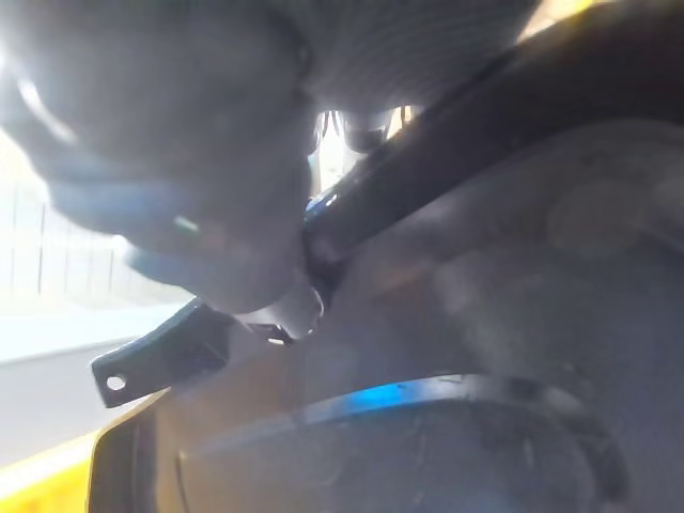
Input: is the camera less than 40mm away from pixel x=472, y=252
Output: No.
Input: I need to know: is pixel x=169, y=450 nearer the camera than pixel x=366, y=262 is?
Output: No.
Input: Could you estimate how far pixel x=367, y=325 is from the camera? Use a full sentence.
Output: Measured from the camera, pixel x=367, y=325 is 124mm away.
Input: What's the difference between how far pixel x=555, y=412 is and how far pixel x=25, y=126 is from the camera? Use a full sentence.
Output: Subtracting the depth of pixel x=25, y=126 from that of pixel x=555, y=412 gives 52mm.
